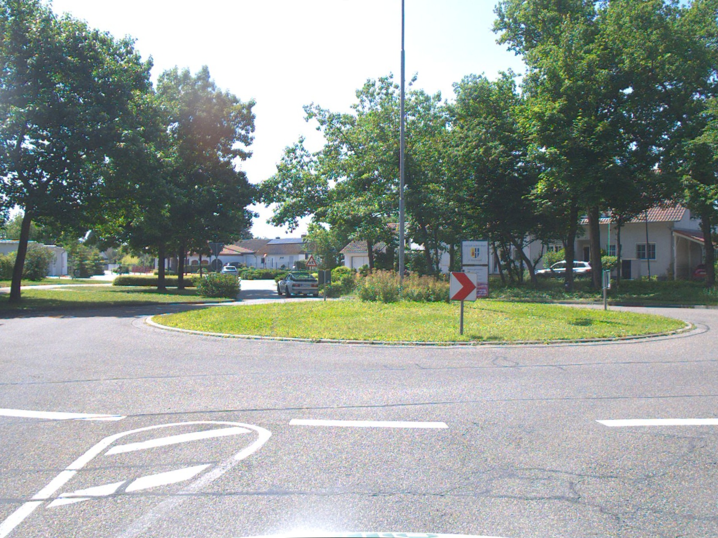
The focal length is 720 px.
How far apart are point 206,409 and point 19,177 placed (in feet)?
72.5

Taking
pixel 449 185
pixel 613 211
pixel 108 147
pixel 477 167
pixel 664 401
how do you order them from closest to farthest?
pixel 664 401 → pixel 108 147 → pixel 613 211 → pixel 477 167 → pixel 449 185

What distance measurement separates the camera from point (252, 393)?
8.29 meters

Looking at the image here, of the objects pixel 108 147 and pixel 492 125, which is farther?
pixel 492 125

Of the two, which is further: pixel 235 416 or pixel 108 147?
pixel 108 147

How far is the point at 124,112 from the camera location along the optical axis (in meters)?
25.8

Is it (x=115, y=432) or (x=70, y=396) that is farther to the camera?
(x=70, y=396)

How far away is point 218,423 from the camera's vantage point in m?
6.69

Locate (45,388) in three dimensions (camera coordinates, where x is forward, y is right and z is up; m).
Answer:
(8.78, -3.83, -1.40)

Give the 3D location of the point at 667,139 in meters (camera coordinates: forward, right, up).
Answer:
(32.55, 13.73, 5.51)

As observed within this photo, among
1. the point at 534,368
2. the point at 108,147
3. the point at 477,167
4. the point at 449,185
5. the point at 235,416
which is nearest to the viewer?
the point at 235,416

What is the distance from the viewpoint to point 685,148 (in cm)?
3129

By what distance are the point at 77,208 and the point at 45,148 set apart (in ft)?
10.4

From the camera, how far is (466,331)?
13927 millimetres

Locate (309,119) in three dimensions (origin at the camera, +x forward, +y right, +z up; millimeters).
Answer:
(44441, -3047, 8802)

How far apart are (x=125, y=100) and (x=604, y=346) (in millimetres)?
18488

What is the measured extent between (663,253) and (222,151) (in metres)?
30.9

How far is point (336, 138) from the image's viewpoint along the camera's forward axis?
46.2 m

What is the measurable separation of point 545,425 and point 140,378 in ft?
17.4

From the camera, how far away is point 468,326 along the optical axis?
49.1ft

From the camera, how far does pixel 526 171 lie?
36.6 meters

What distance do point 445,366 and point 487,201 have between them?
28866mm

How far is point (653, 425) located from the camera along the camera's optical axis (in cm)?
688
